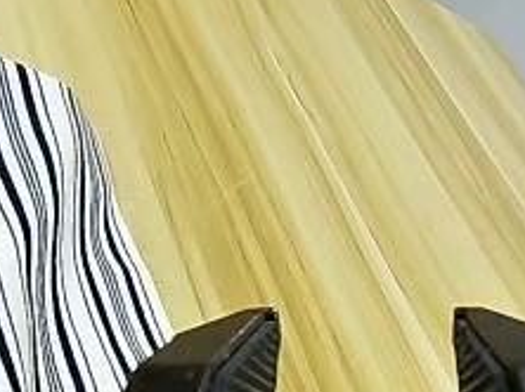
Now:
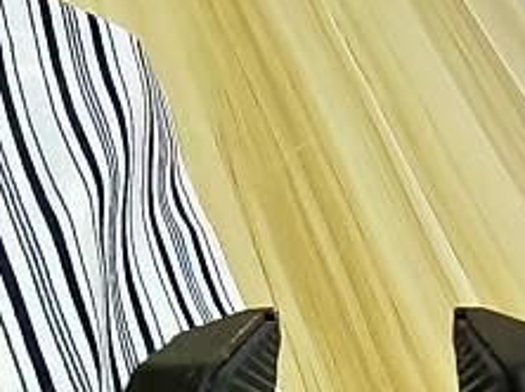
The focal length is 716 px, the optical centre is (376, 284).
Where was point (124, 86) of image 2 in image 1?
[53, 132]
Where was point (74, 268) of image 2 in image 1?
out of view
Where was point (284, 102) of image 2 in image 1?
[223, 140]
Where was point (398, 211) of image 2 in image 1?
[339, 242]
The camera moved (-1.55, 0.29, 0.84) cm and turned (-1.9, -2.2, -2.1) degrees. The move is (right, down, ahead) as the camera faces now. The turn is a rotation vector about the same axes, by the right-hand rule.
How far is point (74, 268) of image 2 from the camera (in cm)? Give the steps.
In image 1: out of view, so can't triangulate
Estimated depth ≈ 21.9 cm
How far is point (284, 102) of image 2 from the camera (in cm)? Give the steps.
In image 1: (223, 140)
Lens distortion: small
Without the rotation = (223, 140) rotated by (1.9, 2.2, 2.1) degrees = (256, 111)
Shift in x = 256 - 284 = -28 px
Pixels from centre = 256 - 376 = -120 px
Depth = (focal length · move right - pixels from centre · move ahead) / shift = (716 · (-1.55) - (-120) · 0.84) / (-28) = (-1109.8 - (-100.8)) / (-28) = -1009 / (-28) = 36.0 cm
